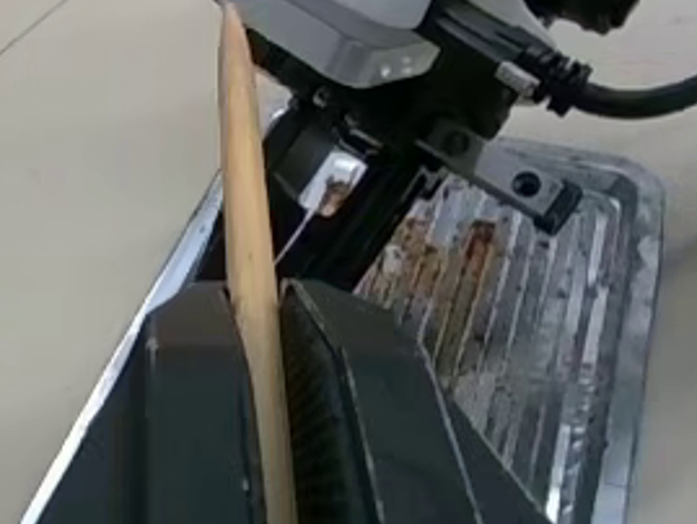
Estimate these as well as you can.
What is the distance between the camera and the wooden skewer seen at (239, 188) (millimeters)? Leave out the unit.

113

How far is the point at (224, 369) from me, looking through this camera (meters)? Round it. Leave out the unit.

0.08

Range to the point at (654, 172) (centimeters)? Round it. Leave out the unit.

36

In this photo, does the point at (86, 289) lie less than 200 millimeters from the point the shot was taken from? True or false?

False

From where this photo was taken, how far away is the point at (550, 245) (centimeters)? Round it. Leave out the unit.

33

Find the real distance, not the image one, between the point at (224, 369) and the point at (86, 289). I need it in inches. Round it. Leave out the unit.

10

